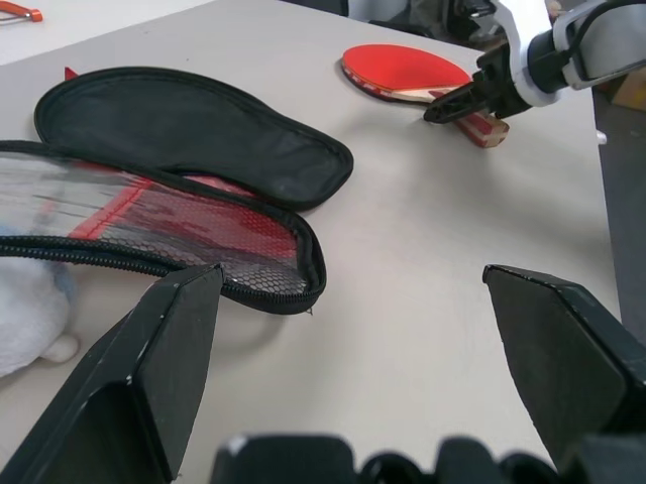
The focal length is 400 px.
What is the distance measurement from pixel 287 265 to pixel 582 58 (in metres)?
0.257

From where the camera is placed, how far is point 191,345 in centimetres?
7.8

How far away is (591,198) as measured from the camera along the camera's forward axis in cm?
35.2

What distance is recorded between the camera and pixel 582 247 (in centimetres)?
30.3

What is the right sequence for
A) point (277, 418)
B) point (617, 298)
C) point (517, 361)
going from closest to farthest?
1. point (517, 361)
2. point (277, 418)
3. point (617, 298)

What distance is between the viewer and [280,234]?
241 millimetres

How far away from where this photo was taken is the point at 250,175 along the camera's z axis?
0.301 m

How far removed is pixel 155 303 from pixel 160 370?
1.3cm

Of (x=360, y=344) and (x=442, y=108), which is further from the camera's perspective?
(x=442, y=108)

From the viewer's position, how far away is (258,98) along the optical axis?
0.411 metres

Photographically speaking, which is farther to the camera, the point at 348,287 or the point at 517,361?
the point at 348,287

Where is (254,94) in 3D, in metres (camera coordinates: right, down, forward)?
(-0.072, -0.157, 0.417)

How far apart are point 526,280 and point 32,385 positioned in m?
0.201

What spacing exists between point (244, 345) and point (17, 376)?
0.101 metres

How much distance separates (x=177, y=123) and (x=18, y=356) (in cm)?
23.2

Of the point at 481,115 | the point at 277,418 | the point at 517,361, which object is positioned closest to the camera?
the point at 517,361

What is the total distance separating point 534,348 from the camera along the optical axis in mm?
80

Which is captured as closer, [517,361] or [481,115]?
[517,361]

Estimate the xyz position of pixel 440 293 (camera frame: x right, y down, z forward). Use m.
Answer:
(0.073, 0.031, 0.247)

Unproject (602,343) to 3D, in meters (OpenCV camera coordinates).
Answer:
(0.044, 0.016, 0.063)

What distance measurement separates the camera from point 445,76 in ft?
1.598

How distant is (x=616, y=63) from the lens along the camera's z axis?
266 mm

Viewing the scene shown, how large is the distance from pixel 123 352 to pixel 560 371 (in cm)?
7.5
